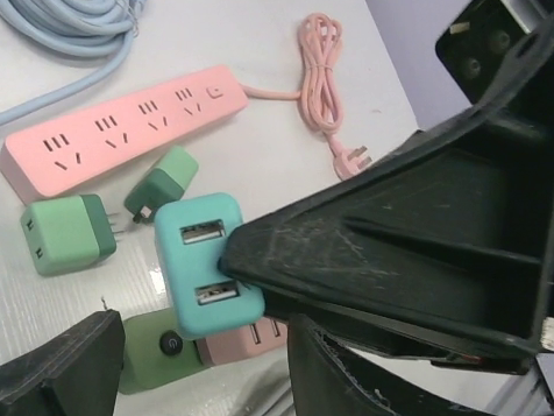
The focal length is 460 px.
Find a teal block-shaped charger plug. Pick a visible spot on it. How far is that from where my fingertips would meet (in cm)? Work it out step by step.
Where the fingertips would meet: at (202, 318), depth: about 15.0 cm
Teal block-shaped charger plug: at (68, 232), depth: about 26.8 cm
Forward = object depth - fingertip depth = 26.8 - 15.0 = 11.8 cm
Right of the fingertips: about -8.3 cm
Down from the fingertips: about -3.8 cm
Distance = sqrt(forward^2 + right^2 + down^2) = sqrt(11.8^2 + (-8.3)^2 + (-3.8)^2) = 14.9 cm
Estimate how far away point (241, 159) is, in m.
0.42
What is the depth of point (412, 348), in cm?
17.1
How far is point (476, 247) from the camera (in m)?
0.12
